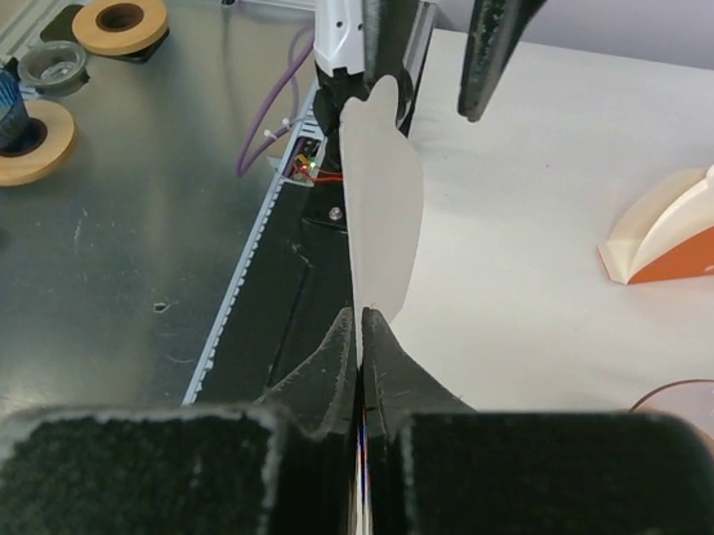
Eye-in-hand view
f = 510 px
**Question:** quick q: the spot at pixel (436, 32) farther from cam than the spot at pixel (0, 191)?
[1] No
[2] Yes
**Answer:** 2

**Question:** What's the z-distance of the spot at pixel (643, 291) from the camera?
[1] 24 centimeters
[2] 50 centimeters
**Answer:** 2

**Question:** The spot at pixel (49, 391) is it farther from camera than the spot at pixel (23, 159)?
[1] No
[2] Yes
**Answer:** 1

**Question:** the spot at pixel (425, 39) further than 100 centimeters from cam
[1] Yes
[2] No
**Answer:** 2

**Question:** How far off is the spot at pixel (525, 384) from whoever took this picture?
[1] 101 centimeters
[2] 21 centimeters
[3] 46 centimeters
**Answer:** 3

